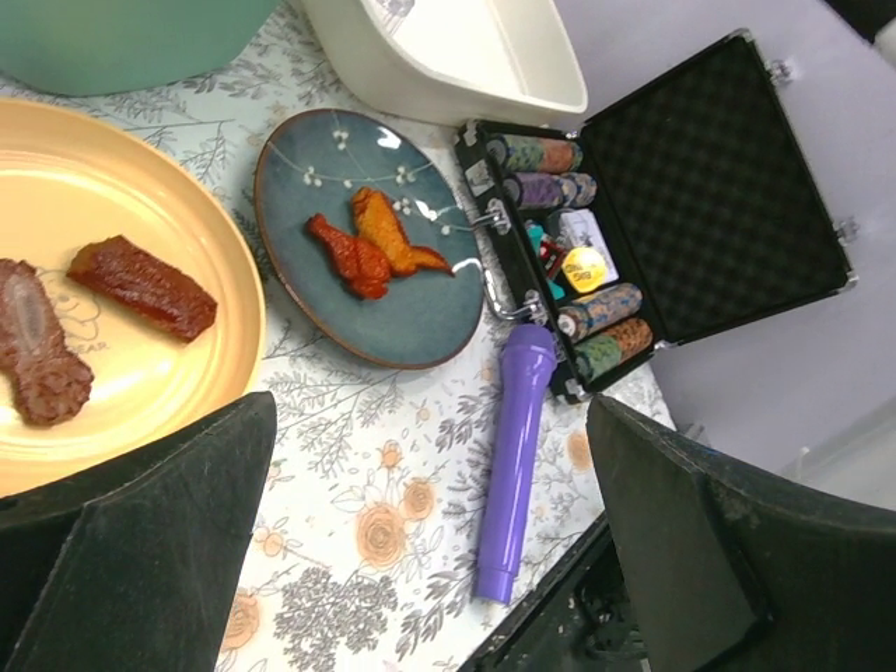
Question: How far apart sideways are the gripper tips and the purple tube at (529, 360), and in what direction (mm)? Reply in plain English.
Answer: Seen from the wrist camera, the purple tube at (529, 360) is offset from the fingertips by 80 mm right.

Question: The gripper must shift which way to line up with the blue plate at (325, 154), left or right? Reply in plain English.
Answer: With the gripper as reference, the blue plate at (325, 154) sits to the left.

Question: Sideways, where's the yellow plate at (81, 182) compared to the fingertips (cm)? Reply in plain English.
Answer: Laterally, the yellow plate at (81, 182) lies away from the gripper tips by 19.2 cm left.

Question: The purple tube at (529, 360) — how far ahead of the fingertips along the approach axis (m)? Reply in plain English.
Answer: The fingertips would come level with the purple tube at (529, 360) after a forward move of 0.209 m.

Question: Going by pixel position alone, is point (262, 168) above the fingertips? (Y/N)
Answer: Y.

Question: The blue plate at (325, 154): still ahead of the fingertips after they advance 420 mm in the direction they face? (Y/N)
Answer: N

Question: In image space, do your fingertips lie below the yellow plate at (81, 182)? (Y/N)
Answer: Y.

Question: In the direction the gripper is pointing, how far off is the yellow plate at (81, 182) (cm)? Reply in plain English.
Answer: For the fingertips to be even with the yellow plate at (81, 182), the arm must advance 17.1 cm.

